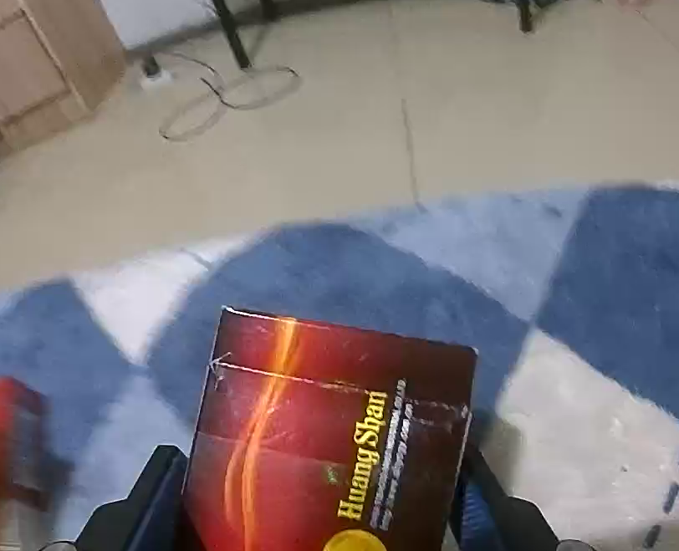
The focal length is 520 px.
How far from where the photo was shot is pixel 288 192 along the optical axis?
978mm

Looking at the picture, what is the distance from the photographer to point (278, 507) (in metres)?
0.092

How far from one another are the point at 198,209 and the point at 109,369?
84.8 cm

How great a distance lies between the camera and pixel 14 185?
133.0 cm

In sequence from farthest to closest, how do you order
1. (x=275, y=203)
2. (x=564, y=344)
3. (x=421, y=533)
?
(x=275, y=203) > (x=564, y=344) > (x=421, y=533)

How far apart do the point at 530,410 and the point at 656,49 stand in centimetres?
136.8

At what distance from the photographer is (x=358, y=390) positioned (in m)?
0.098

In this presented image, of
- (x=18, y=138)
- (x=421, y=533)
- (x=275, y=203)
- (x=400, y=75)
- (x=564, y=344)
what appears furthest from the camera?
(x=18, y=138)

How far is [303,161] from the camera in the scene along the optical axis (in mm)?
1029

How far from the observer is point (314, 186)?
97.2cm

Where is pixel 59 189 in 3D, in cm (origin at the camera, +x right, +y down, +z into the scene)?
(-72.9, -24.0, 121.3)

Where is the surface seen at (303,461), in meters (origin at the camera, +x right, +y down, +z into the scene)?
(-0.007, 0.035, 0.094)

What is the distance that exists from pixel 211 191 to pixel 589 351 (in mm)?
965

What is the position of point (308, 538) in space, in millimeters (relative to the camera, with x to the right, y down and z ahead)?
(-6, 50, 89)

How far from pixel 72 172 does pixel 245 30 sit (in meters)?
0.718

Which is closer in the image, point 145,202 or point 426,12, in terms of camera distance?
point 145,202

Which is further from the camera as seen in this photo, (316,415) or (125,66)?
(125,66)

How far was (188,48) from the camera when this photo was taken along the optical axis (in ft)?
5.159

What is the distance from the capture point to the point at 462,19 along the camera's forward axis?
1302 mm

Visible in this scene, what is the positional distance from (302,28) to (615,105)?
93.5 cm

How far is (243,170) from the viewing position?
105.3 centimetres

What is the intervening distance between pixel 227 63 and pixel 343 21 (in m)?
0.362

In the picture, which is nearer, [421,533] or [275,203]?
[421,533]
